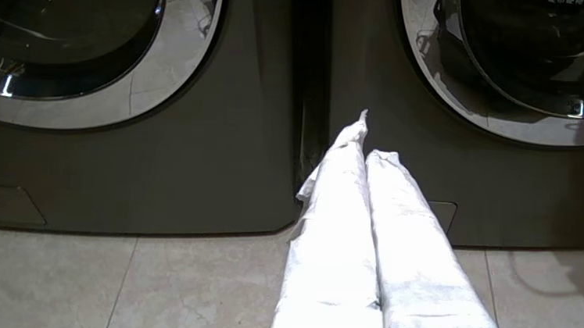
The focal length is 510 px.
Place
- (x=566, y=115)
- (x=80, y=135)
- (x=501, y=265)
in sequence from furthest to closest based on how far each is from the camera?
1. (x=501, y=265)
2. (x=80, y=135)
3. (x=566, y=115)

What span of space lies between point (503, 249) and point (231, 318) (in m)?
0.527

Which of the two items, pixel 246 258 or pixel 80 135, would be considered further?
pixel 246 258

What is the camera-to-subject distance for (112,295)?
93.4cm

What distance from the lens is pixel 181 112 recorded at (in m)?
0.769

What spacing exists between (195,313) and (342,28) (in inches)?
21.57

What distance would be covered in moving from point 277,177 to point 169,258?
274 mm

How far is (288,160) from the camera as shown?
873 millimetres

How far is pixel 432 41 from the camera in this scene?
0.642m

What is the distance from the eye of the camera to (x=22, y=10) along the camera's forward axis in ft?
2.175

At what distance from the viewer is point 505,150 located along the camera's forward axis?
0.773 metres

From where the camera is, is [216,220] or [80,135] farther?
[216,220]

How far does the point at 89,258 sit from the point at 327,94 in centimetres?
55.8

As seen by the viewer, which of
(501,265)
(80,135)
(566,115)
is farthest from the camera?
(501,265)

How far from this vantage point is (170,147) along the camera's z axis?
823 mm

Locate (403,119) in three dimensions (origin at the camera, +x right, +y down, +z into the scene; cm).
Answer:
(15.9, -6.4, 74.6)

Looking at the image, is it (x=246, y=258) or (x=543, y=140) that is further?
(x=246, y=258)

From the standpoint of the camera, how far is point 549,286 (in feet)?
3.024

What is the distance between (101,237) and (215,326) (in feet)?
0.989

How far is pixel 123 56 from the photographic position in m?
0.700

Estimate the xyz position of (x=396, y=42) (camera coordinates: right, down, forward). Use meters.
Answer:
(0.131, -0.152, 0.656)

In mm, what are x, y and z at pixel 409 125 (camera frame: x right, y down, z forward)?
(170, -56, 755)

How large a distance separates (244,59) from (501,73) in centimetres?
33.7
